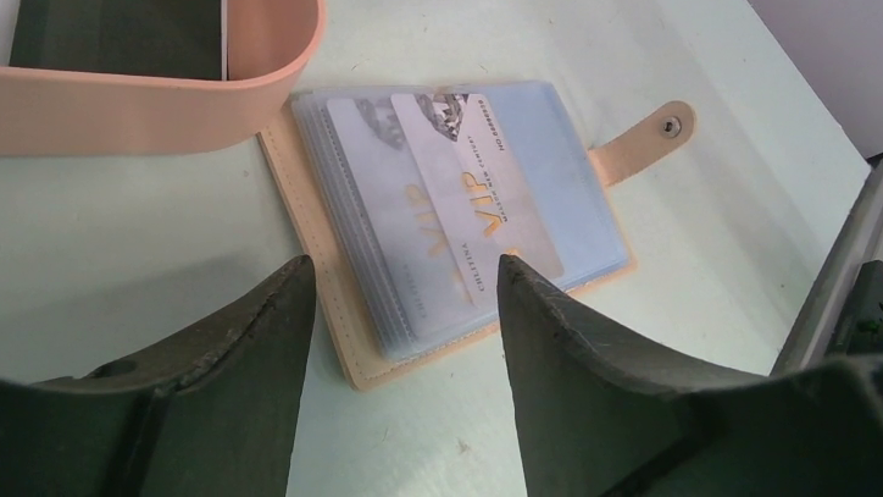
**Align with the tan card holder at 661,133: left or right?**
I'm going with right.

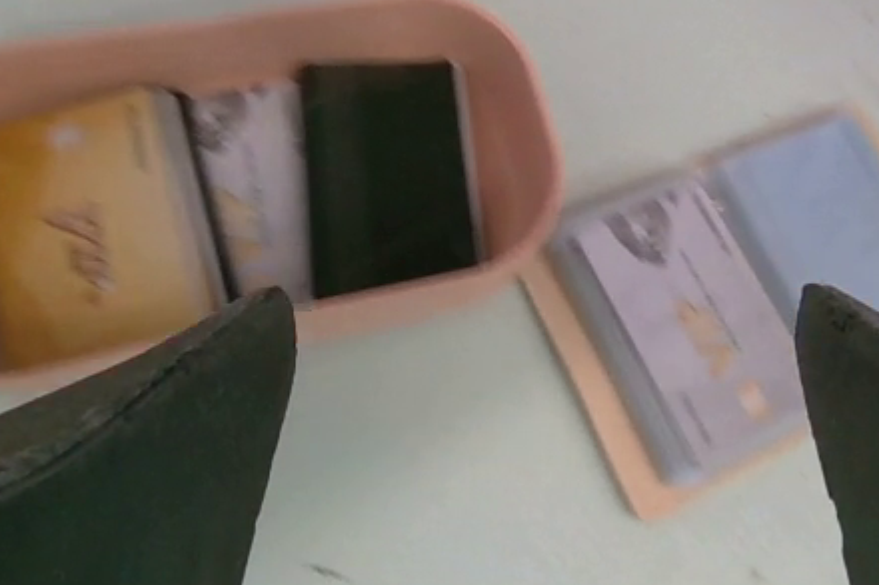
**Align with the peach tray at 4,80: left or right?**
I'm going with left.

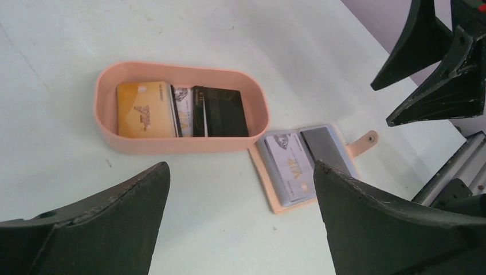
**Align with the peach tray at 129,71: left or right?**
I'm going with left.

